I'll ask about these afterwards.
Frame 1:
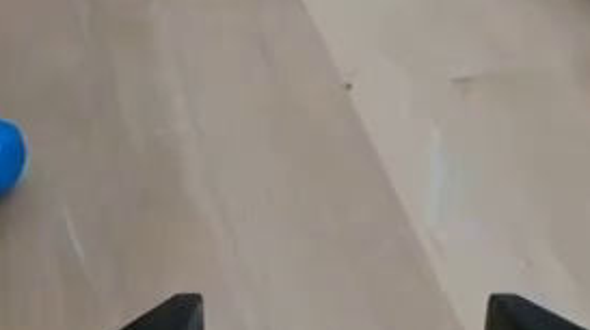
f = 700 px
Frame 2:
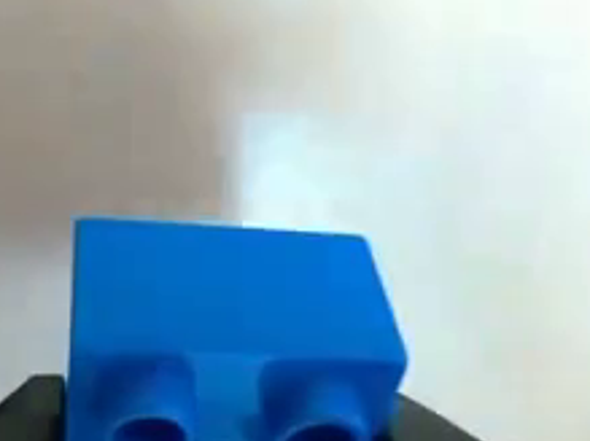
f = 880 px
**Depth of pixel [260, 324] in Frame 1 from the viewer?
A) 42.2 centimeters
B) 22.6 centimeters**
B

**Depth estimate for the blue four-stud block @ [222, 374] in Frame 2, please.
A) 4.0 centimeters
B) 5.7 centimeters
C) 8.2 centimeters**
C

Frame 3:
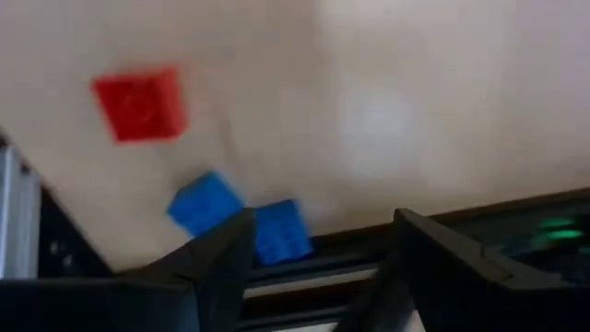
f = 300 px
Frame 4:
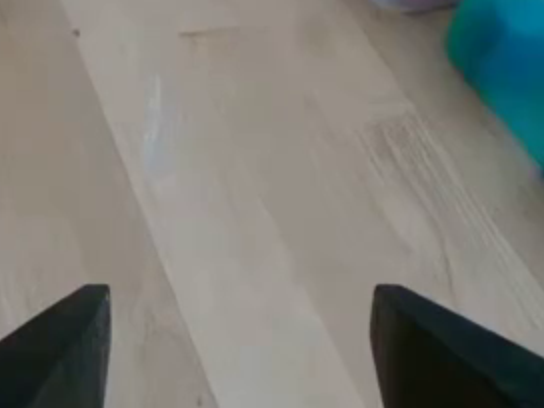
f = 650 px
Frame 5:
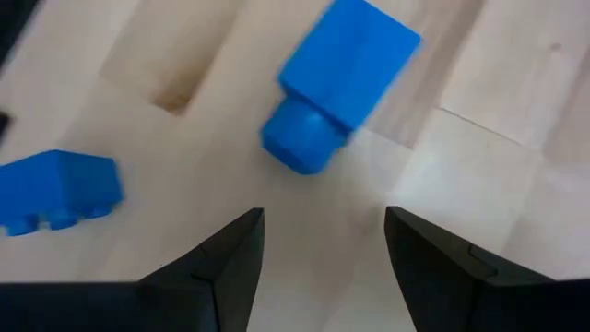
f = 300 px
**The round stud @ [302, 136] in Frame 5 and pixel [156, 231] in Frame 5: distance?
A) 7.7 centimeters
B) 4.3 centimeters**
A

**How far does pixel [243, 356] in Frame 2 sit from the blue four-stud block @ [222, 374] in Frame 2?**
0.3 centimeters

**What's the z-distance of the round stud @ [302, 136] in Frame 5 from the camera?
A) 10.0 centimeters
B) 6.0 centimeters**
A

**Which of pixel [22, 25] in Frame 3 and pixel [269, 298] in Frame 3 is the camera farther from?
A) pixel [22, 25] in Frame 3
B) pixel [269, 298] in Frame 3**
B

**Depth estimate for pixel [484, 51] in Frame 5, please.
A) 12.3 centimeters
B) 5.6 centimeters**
A

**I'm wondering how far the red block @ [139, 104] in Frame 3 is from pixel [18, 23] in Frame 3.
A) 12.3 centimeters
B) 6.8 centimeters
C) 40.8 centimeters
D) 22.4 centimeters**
B

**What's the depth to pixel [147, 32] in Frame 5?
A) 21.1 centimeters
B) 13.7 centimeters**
B

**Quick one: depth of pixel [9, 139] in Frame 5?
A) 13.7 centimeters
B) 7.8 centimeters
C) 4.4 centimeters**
A

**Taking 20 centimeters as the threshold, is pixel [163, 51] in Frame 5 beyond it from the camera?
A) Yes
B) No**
B

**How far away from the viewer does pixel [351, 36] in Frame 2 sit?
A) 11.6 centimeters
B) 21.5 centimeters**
A

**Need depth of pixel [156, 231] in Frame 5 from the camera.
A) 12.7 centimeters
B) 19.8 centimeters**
A

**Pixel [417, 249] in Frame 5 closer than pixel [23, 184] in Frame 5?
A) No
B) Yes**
B

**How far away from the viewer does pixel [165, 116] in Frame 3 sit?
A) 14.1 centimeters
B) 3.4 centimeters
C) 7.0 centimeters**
A

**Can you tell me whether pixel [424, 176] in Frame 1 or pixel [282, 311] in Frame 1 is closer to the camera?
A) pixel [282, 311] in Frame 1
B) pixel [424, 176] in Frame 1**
A

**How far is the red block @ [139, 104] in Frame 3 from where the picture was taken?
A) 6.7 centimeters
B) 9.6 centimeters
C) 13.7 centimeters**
C

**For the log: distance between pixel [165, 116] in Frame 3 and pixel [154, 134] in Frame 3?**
1.1 centimeters

